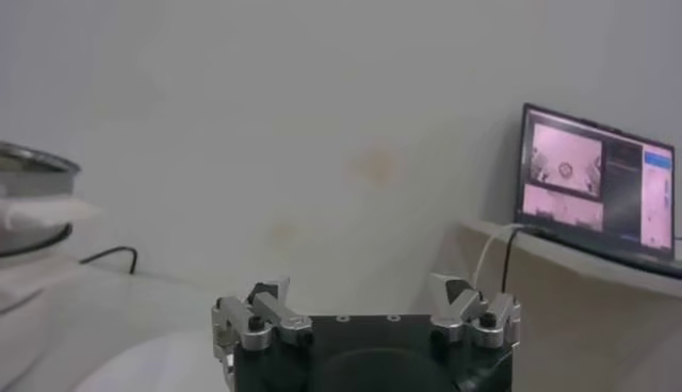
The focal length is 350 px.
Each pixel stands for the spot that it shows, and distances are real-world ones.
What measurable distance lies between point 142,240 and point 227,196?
18.3 cm

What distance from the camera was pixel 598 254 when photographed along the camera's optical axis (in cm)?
43.1

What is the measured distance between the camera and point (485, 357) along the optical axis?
14.2 cm

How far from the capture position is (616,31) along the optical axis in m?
0.762

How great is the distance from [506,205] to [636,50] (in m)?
0.455

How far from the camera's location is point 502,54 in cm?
73.3

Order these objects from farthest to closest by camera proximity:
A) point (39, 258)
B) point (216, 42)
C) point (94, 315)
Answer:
point (216, 42) → point (94, 315) → point (39, 258)

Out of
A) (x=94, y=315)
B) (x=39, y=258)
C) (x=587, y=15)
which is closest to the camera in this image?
(x=39, y=258)

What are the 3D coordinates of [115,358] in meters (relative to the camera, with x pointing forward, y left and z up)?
(0.388, 0.255, -0.174)

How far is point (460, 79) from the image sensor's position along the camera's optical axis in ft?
2.378

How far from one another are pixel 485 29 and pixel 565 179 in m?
0.349

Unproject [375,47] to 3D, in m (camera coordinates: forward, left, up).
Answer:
(0.700, -0.064, 0.310)

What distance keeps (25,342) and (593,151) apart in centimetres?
95.2

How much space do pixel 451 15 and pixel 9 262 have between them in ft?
2.581

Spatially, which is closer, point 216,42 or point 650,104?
point 216,42

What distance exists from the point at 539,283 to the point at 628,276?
0.351m

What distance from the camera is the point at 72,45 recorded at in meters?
0.636

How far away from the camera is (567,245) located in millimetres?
486

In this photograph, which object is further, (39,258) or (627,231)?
(627,231)

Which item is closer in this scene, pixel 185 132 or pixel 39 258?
pixel 39 258

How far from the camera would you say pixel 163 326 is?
20.62 inches

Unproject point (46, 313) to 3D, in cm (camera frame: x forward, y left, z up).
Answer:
(37.7, 32.3, -12.1)

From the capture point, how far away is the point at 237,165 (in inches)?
27.17
